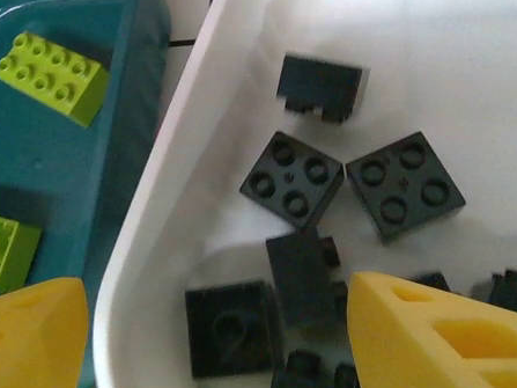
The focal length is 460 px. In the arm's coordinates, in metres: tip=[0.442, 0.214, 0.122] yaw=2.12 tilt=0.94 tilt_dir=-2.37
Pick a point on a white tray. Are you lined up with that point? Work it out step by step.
White tray: at (482, 22)
Going straight down, the gripper lands at: (279, 319)
Error right in the picture ≈ 0.098 m
Error up in the picture ≈ 0.120 m
Picture right, in the arm's axes = (cos(yaw), sin(yaw)) = (cos(2.12), sin(2.12)) = (-0.522, 0.853)
Picture up, in the arm's axes = (-sin(yaw), cos(yaw)) = (-0.853, -0.522)
Move = error right · picture right + error up · picture up = 0.098 · (-0.522, 0.853) + 0.120 · (-0.853, -0.522) = (-0.154, 0.021) m
New position = tip + move = (0.442, 0.214) + (-0.154, 0.021) = (0.288, 0.235) m
Length of the move = √((-0.154)² + 0.021²) = 0.155 m
Lined up (within 0.02 m)? 0.155 ≥ 0.02, so no
